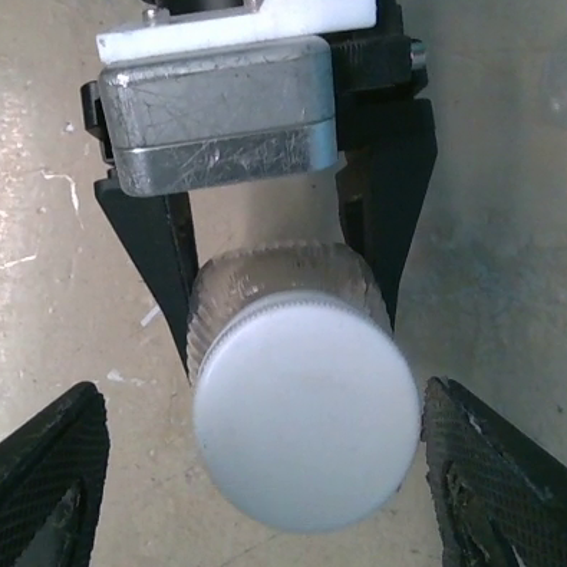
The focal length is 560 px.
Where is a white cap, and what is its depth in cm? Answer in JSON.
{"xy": [307, 415], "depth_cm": 9.4}
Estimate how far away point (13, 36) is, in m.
0.32
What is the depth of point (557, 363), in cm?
30.4
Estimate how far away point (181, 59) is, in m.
0.10
